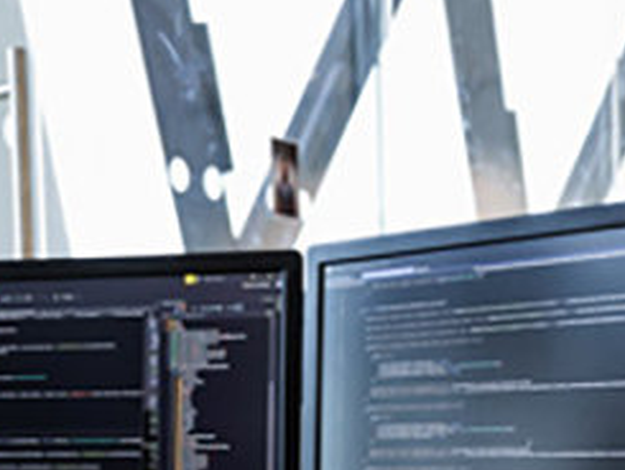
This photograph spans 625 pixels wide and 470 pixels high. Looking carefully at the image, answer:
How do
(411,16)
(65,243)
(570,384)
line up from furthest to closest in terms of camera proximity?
(411,16) → (65,243) → (570,384)

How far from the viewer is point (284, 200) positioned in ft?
12.1

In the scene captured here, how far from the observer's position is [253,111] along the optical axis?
3.68m

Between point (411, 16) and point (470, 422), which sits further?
point (411, 16)

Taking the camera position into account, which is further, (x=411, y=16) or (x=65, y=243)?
(x=411, y=16)

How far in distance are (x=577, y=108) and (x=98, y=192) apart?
2279 millimetres

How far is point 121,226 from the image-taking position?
327cm

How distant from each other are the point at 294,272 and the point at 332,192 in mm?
2463

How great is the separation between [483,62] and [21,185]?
230 cm

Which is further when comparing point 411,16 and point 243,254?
point 411,16

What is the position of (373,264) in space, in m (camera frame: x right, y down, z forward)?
(0.06, 0.03, 1.47)

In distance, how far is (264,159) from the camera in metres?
3.67

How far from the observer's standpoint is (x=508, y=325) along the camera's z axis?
4.41 feet

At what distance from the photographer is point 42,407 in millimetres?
1487

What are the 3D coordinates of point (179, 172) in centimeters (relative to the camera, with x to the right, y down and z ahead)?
(-31, -15, 344)

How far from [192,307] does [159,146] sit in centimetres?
196

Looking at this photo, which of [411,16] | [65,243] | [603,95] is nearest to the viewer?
[65,243]

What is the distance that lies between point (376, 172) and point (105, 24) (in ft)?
3.43

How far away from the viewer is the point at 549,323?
1316 millimetres

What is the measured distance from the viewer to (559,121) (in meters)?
4.93

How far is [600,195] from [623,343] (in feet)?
12.6

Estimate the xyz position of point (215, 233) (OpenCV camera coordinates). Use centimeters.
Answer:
(-23, 0, 350)

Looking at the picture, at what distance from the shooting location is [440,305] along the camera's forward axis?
1.40m
